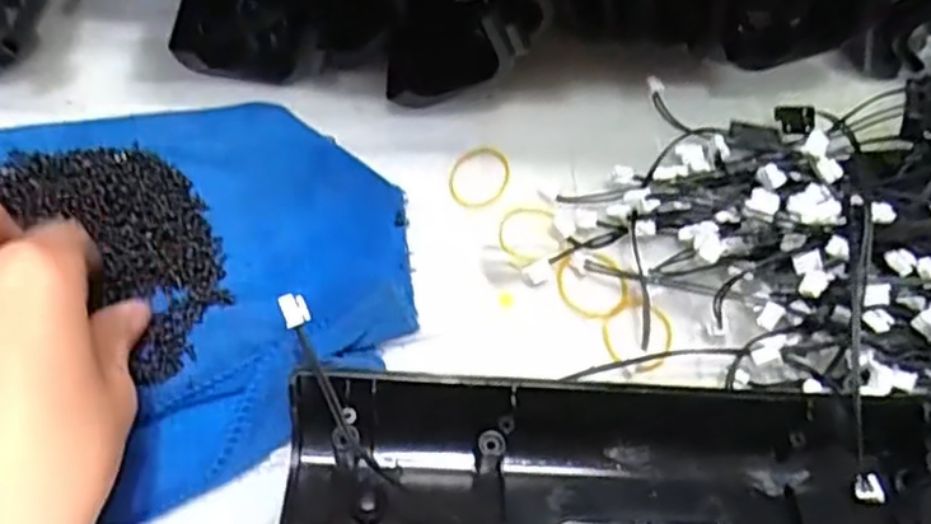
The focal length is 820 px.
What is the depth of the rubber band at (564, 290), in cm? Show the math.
Endpoints: (555, 269), (630, 301)
Actual size ~ 3.4 cm
Apparent size = sqrt((630 - 555)**2 + (301 - 269)**2) = 82 px
Depth = focal length * actual size / apparent size = 820 * 3.4 / 82 = 34.0 cm
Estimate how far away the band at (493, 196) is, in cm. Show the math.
Endpoints: (448, 177), (510, 177)
Actual size ~ 2.7 cm
Apparent size = 510 - 448 = 62 px
Depth = focal length * actual size / apparent size = 820 * 2.7 / 62 = 35.7 cm
